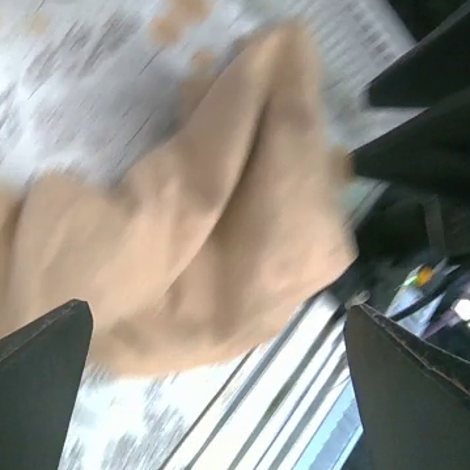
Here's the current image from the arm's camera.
Does the TCP fall short of the tan cloth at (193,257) after 3 inches along its heading? (yes/no)
Answer:
yes
quick check: the tan cloth left or right of the tool tip
Reply in plain English.
Answer:
Left!
